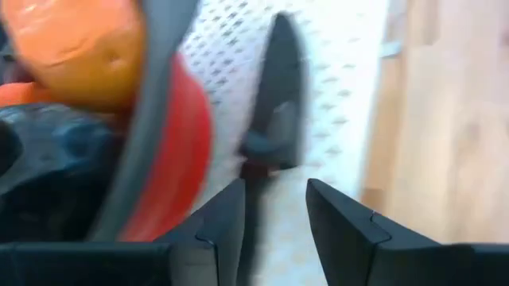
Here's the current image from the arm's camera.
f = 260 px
Question: In the image from the wrist camera, what shift lines the gripper up on the knife at (273, 94)? Measure in centimetres. Leave out the unit. Positive means right and down.
Answer: (-0.1, -3.3)

Question: How far is the knife at (273, 94) beyond where the jaws currently end, along the gripper axis? Measure in centimetres. Leave out the unit.
Answer: 4.4

